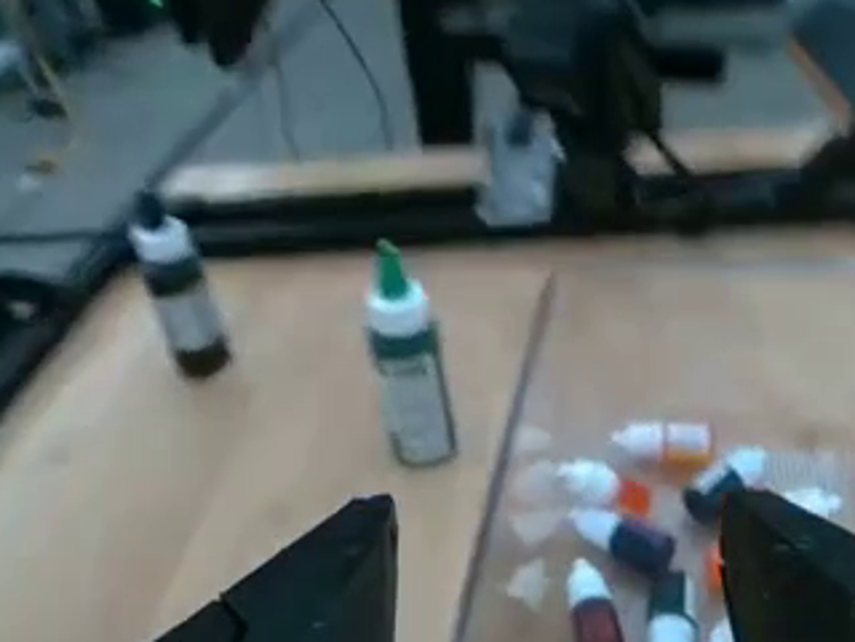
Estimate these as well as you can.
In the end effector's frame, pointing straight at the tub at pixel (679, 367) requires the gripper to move down.
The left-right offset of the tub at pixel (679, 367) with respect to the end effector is 11 cm to the right.
